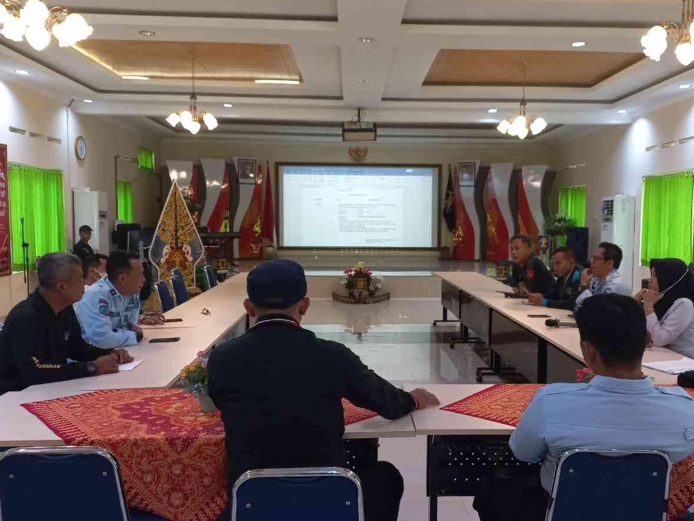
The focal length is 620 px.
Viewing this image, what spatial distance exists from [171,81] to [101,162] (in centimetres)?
312

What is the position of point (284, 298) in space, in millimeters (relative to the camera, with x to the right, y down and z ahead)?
(-177, 110, 1794)

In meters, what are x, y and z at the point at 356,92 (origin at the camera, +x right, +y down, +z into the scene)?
(0.16, -2.50, 9.26)

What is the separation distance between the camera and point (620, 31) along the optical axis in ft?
19.2

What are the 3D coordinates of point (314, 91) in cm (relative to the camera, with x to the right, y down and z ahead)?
(-49, -259, 959)

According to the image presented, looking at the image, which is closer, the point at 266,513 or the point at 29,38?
the point at 266,513

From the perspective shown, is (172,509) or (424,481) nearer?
(172,509)

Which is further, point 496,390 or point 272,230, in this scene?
point 272,230

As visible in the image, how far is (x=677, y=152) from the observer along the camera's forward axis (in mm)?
8825

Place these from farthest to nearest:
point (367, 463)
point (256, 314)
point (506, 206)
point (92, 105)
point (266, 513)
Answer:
point (506, 206)
point (92, 105)
point (367, 463)
point (256, 314)
point (266, 513)

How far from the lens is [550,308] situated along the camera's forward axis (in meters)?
4.96

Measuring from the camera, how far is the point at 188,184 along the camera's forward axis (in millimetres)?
14484

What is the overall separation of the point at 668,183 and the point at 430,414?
8.62 m

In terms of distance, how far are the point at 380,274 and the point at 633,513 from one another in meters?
9.50

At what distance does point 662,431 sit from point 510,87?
8.43 meters

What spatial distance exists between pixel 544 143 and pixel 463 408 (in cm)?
1469

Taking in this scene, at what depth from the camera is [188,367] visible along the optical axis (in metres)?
2.32

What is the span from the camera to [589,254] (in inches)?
487

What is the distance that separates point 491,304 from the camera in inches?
209

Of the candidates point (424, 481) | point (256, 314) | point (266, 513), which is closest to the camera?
point (266, 513)

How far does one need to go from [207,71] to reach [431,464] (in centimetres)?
783

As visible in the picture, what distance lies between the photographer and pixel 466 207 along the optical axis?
1529 cm

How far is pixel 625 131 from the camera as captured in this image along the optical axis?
1082 centimetres
